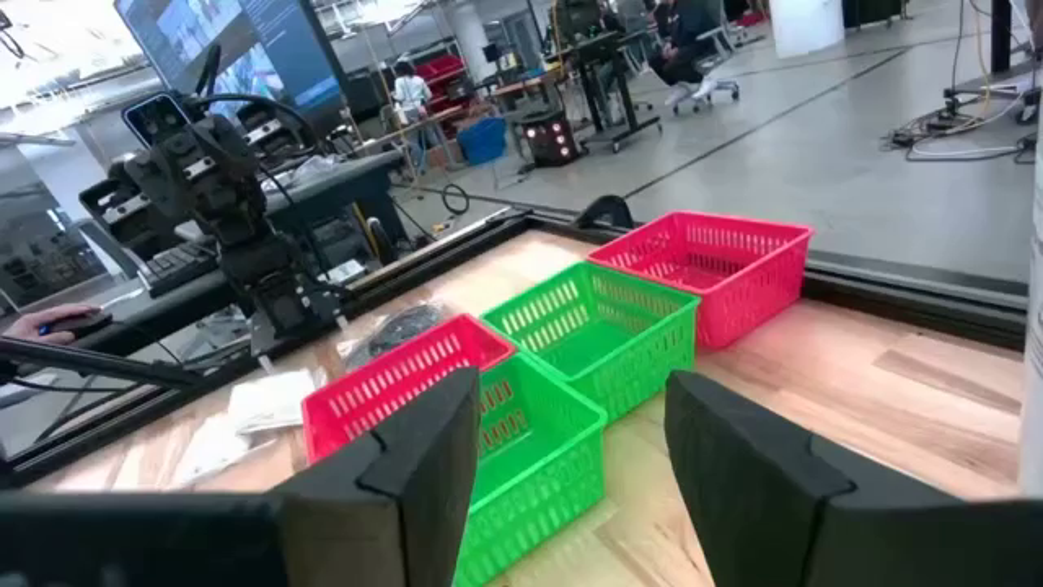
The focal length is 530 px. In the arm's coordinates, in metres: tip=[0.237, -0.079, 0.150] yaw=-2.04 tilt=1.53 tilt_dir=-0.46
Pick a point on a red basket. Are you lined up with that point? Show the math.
Red basket: at (726, 258)
Where the gripper would land if it went straight down: below the image
Offset right in the image ~ 0.130 m
Offset up in the image ~ 0.350 m
Image right, in the arm's axes = (cos(yaw), sin(yaw)) = (cos(-2.04), sin(-2.04)) = (-0.452, -0.892)
Image up, in the arm's axes = (-sin(yaw), cos(yaw)) = (0.892, -0.452)
Move = offset right * image right + offset up * image up = 0.130 * (-0.452, -0.892) + 0.350 * (0.892, -0.452) = (0.253, -0.274) m
Goal = tip + move = (0.237, -0.079) + (0.253, -0.274) = (0.490, -0.353) m
Distance to move = sqrt(0.253**2 + (-0.274)**2) = 0.373 m
Lined up (within 0.02 m)? 0.373 >= 0.02, so no
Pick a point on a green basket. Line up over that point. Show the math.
Green basket: at (603, 323)
Where the gripper would land if it went straight down: below the image
Offset right in the image ~ 0.009 m
Offset up in the image ~ 0.335 m
Image right, in the arm's axes = (cos(yaw), sin(yaw)) = (cos(-2.04), sin(-2.04)) = (-0.452, -0.892)
Image up, in the arm's axes = (-sin(yaw), cos(yaw)) = (0.892, -0.452)
Move = offset right * image right + offset up * image up = 0.009 * (-0.452, -0.892) + 0.335 * (0.892, -0.452) = (0.295, -0.159) m
Goal = tip + move = (0.237, -0.079) + (0.295, -0.159) = (0.532, -0.238) m
Distance to move = sqrt(0.295**2 + (-0.159)**2) = 0.335 m
Lined up before the move (within 0.02 m)? 0.335 >= 0.02, so no
